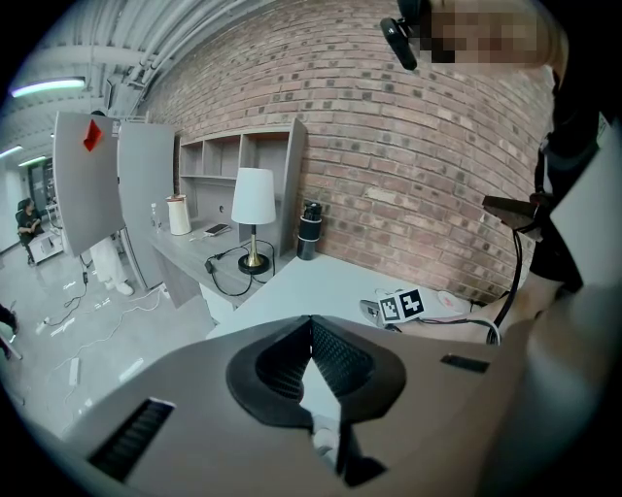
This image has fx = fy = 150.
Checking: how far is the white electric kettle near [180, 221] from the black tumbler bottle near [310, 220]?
about 75.3cm
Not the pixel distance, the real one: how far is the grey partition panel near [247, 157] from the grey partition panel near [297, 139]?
about 26.3cm
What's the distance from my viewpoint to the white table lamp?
about 43.5cm
